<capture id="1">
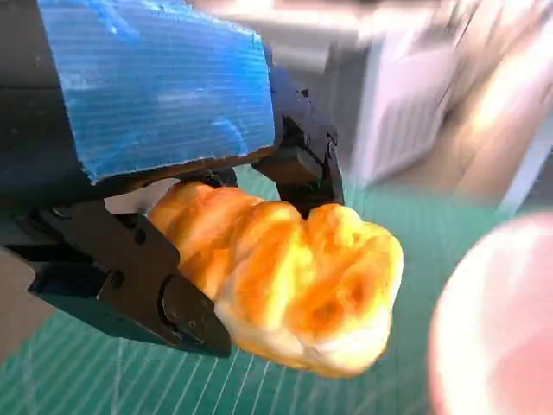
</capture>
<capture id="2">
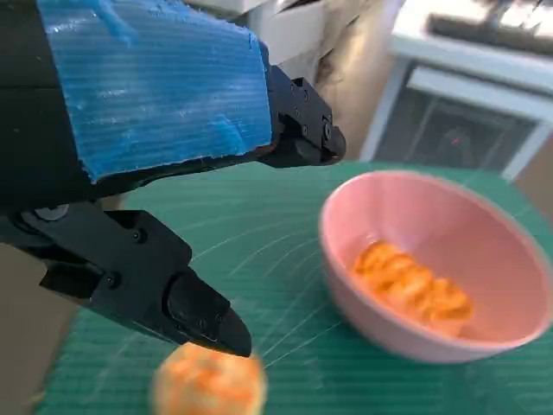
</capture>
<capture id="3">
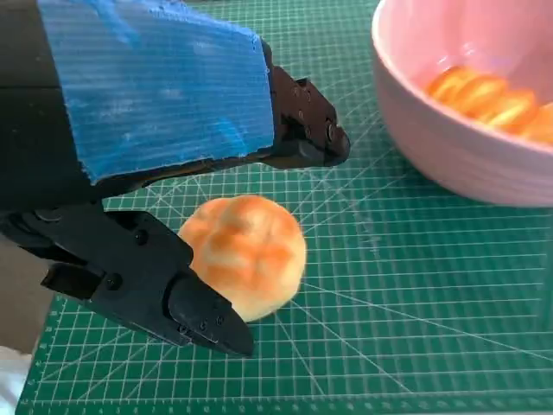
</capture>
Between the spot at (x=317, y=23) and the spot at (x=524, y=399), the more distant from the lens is the spot at (x=317, y=23).
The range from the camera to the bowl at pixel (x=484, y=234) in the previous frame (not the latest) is 33.3 cm.
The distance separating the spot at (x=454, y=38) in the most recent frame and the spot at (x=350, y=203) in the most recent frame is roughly 15.5 cm.
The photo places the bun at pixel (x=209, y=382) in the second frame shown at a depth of 22.7 cm.
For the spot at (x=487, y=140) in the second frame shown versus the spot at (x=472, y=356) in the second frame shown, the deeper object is the spot at (x=487, y=140) in the second frame shown.
